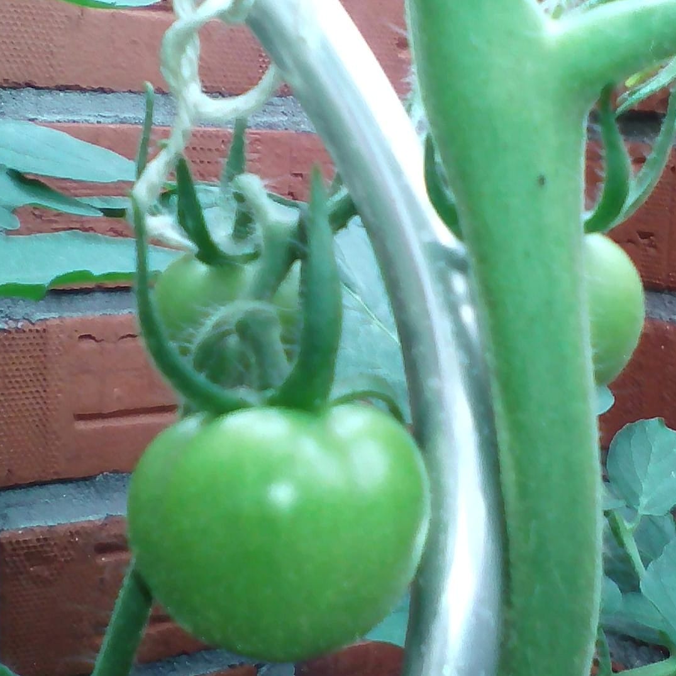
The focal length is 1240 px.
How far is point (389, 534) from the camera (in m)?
0.204
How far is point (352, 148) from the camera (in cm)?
21.9
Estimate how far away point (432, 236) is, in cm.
21.9
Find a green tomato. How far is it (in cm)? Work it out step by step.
Position in the image: (280, 526)
Edge pixels: (131, 543), (427, 511)
Apparent span = √((427 − 131)² + (543 − 511)²) = 298 px
True span ≈ 4.9 cm
Depth = focal length × true span ÷ apparent span = 1240 × 4.9 ÷ 298 = 20.4 cm
